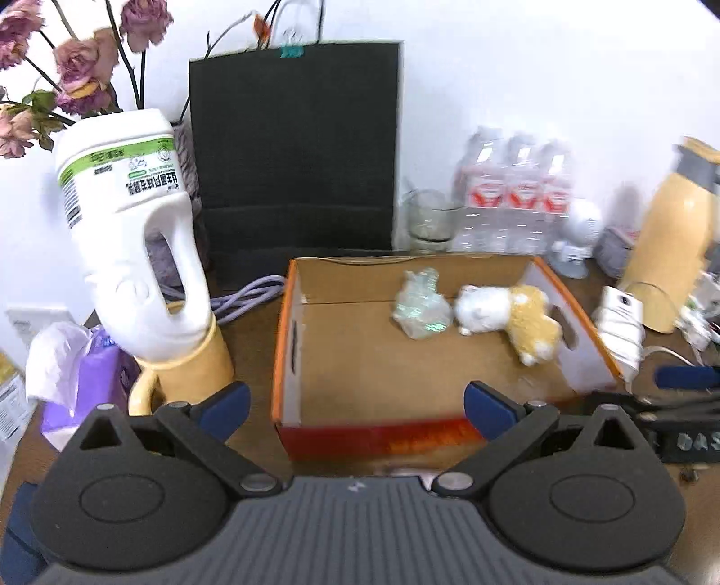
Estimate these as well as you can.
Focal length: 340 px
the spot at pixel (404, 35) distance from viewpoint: 349 millimetres
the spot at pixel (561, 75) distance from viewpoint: 360 millimetres
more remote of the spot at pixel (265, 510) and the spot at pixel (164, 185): the spot at pixel (164, 185)
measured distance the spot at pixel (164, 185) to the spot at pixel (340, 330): 256 millimetres
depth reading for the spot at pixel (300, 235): 426 millimetres
